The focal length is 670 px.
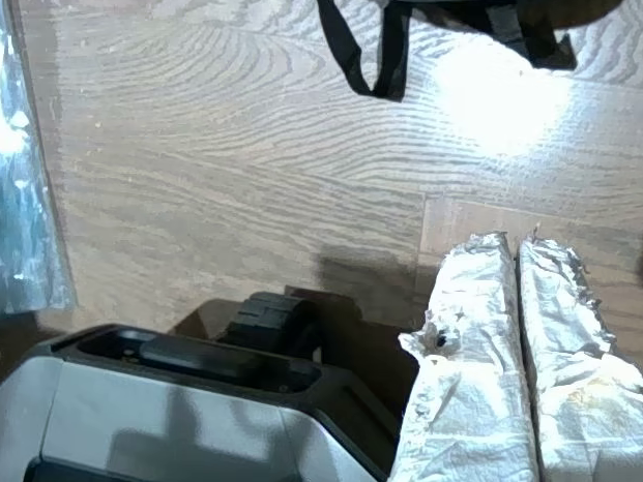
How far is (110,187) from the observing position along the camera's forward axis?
82.2 cm

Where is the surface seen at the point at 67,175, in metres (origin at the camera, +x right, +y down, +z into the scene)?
(-0.283, -0.073, 0.839)

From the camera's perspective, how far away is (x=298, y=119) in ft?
2.361

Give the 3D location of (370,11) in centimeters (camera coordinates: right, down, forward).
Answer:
(4.9, -22.1, 66.7)

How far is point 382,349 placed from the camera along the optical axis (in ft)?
2.439

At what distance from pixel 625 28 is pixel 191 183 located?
1.572 ft

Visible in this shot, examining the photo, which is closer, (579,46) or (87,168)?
(579,46)

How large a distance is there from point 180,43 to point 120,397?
0.386 m

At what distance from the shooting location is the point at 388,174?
0.694 metres

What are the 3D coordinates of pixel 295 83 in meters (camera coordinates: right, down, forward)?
(-0.023, -0.160, 0.712)

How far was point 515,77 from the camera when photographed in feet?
2.053

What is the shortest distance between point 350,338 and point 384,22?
33.7 cm

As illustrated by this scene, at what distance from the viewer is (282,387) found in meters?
0.542

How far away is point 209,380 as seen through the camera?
0.545 m

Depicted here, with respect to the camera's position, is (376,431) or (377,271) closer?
(376,431)

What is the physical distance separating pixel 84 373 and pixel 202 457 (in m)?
0.113

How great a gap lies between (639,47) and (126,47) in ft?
1.728

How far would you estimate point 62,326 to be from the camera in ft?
2.909

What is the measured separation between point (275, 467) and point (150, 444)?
106 mm

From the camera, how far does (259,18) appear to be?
28.05 inches

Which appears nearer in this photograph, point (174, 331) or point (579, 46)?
point (579, 46)
